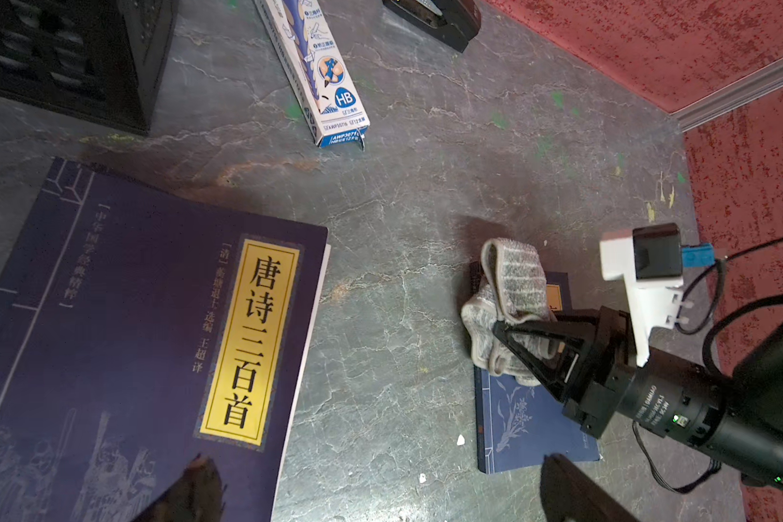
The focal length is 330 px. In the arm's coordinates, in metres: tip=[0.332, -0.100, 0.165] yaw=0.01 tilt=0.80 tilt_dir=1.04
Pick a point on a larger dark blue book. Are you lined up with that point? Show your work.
Larger dark blue book: pixel (131, 364)
Spot straight below the gripper: (278, 406)
Offset right in the image ≈ -0.079 m
Offset up in the image ≈ 0.029 m
Image right, in the arm's axes = (cos(yaw), sin(yaw)) = (cos(0.01), sin(0.01)) = (1.000, 0.010)
Image up, in the arm's axes = (-sin(yaw), cos(yaw)) = (-0.010, 1.000)
Move = offset right × image right + offset up × image up = -0.079 × (1.000, 0.010) + 0.029 × (-0.010, 1.000) = (-0.079, 0.028) m
Goal = tip + move = (0.332, -0.100) + (-0.079, 0.028) = (0.253, -0.072) m
Length of the move = √((-0.079)² + 0.028²) = 0.084 m
Lined up (within 0.02 m)? 0.084 ≥ 0.02, so no
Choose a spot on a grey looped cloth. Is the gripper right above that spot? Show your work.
Grey looped cloth: pixel (509, 299)
Spot straight below the gripper: (278, 406)
Offset right in the image ≈ 0.188 m
Offset up in the image ≈ 0.079 m
Image right, in the arm's axes = (cos(yaw), sin(yaw)) = (cos(0.01), sin(0.01)) = (1.000, 0.010)
Image up, in the arm's axes = (-sin(yaw), cos(yaw)) = (-0.010, 1.000)
Move = offset right × image right + offset up × image up = 0.188 × (1.000, 0.010) + 0.079 × (-0.010, 1.000) = (0.187, 0.081) m
Goal = tip + move = (0.332, -0.100) + (0.187, 0.081) = (0.519, -0.019) m
Length of the move = √(0.187² + 0.081²) = 0.204 m
Lined up (within 0.02 m)? 0.204 ≥ 0.02, so no
